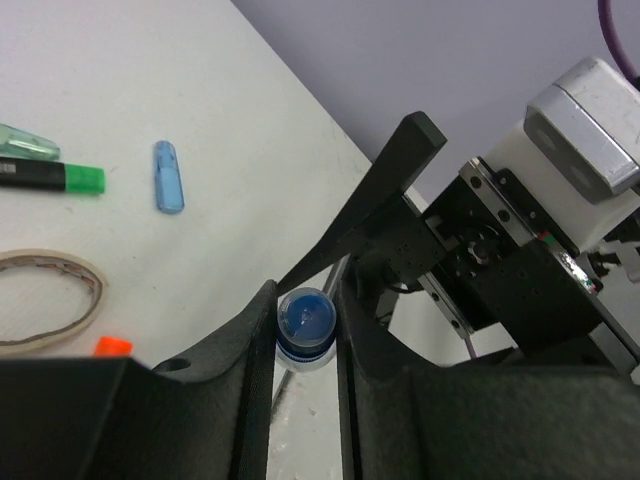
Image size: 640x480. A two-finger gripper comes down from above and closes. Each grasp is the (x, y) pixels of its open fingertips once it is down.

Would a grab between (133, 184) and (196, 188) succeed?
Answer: Yes

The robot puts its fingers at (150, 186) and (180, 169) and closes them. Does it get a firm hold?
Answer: No

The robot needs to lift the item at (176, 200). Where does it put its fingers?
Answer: [[144, 174], [185, 180]]

